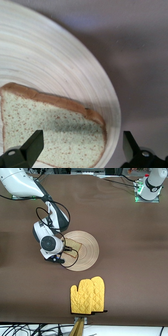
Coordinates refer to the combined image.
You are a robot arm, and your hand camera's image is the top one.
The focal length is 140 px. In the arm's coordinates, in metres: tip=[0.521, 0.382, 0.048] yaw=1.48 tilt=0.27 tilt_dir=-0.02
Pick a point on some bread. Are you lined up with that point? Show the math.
Bread: pixel (50, 126)
Going straight down, the gripper lands at: (84, 129)
Offset right in the image ≈ -0.043 m
Offset up in the image ≈ 0.003 m
Image right, in the arm's axes = (cos(yaw), sin(yaw)) = (cos(1.48), sin(1.48)) = (0.091, 0.996)
Image up, in the arm's axes = (-sin(yaw), cos(yaw)) = (-0.996, 0.091)
Move = offset right · image right + offset up · image up = -0.043 · (0.091, 0.996) + 0.003 · (-0.996, 0.091) = (-0.007, -0.043) m
Target = tip + move = (0.521, 0.382) + (-0.007, -0.043) = (0.514, 0.339) m
Length of the move = √((-0.007)² + (-0.043)²) = 0.044 m
Lined up (within 0.02 m)? 0.044 ≥ 0.02, so no
